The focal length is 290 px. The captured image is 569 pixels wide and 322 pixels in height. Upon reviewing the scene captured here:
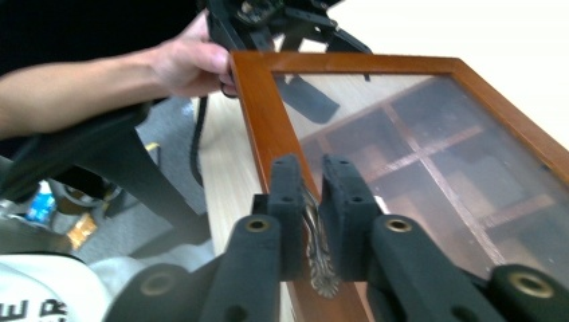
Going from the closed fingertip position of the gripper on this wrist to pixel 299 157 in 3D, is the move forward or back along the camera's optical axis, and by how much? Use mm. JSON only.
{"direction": "forward", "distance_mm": 33}

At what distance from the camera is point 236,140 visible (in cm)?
39.1

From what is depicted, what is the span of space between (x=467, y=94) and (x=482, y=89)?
15 mm

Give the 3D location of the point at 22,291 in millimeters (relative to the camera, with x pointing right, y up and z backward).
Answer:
(-250, -125, -278)

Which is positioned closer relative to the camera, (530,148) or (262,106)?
(262,106)

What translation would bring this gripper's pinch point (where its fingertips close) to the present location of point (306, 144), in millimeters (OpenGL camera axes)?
(4, 16, -54)

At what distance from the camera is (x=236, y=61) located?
0.196 metres

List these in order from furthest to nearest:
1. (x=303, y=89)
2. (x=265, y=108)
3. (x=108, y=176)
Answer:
(x=108, y=176) > (x=303, y=89) > (x=265, y=108)

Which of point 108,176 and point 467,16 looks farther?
point 108,176

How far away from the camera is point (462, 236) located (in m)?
0.138

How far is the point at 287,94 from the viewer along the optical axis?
187mm

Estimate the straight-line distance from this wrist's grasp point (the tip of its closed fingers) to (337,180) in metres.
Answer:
0.028

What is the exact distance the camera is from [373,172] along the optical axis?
16.4 centimetres

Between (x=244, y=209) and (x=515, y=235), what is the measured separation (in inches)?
9.52

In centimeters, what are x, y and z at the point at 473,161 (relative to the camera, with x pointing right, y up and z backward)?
(11.9, -0.1, -18.2)

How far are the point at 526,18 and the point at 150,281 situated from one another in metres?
0.430

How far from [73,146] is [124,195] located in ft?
4.568

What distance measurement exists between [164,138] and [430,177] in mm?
1778

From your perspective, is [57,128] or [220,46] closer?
[220,46]

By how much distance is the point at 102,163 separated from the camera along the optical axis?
0.407 metres

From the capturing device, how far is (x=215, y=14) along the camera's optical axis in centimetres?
21.8

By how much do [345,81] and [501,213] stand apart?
12.4 cm

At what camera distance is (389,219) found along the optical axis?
2.76 inches

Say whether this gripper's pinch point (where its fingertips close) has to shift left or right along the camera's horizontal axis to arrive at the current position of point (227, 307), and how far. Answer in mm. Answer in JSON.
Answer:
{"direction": "left", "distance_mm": 18}

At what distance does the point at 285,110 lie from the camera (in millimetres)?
172

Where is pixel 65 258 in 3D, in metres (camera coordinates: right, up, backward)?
(-0.262, -0.117, -0.346)

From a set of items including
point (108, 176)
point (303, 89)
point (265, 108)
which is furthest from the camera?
point (108, 176)
